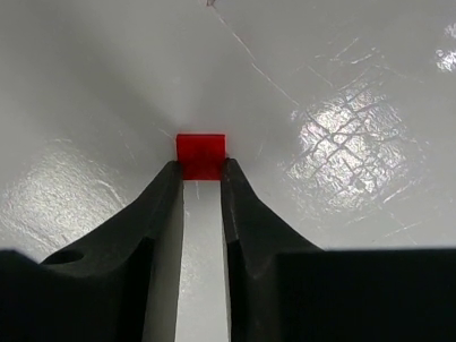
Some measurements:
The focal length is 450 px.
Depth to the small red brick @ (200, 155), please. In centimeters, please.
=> 15.0 cm.
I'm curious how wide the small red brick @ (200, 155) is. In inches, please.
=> 0.6 in.
